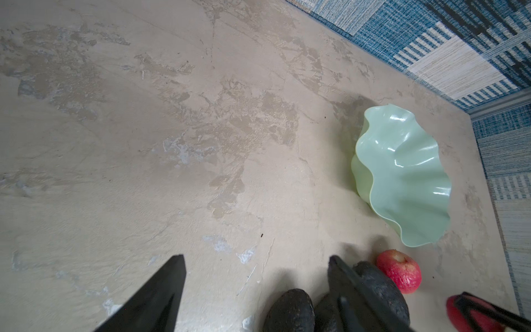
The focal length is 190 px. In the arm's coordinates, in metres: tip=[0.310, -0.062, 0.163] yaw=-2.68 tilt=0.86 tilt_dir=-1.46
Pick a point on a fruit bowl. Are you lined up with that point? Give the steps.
Fruit bowl: at (402, 180)
Going straight down, the gripper lands at: (207, 245)
Offset right in the picture ≈ 0.381 m
Offset up in the picture ≈ 0.103 m
Picture right, in the arm's axes = (cos(yaw), sin(yaw)) = (cos(-2.68), sin(-2.68)) = (-0.895, -0.445)
Picture up, in the arm's axes = (-sin(yaw), cos(yaw)) = (0.445, -0.895)
Move = offset right × picture right + offset up × picture up = 0.381 × (-0.895, -0.445) + 0.103 × (0.445, -0.895) = (-0.295, -0.262) m
Target = tip + move = (0.310, -0.062) + (-0.295, -0.262) = (0.015, -0.324) m
Length of the move = √((-0.295)² + (-0.262)²) = 0.395 m
Lined up (within 0.02 m)? 0.395 ≥ 0.02, so no
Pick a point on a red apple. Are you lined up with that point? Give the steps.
Red apple: at (399, 266)
Going straight down, the gripper lands at: (207, 245)
Offset right in the picture ≈ 0.276 m
Offset up in the picture ≈ -0.034 m
Picture right, in the arm's axes = (cos(yaw), sin(yaw)) = (cos(-2.68), sin(-2.68)) = (-0.895, -0.445)
Picture up, in the arm's axes = (-sin(yaw), cos(yaw)) = (0.445, -0.895)
Move = offset right × picture right + offset up × picture up = 0.276 × (-0.895, -0.445) + (-0.034) × (0.445, -0.895) = (-0.262, -0.092) m
Target = tip + move = (0.310, -0.062) + (-0.262, -0.092) = (0.048, -0.154) m
Length of the move = √((-0.262)² + (-0.092)²) = 0.278 m
Lined up (within 0.02 m)? 0.278 ≥ 0.02, so no
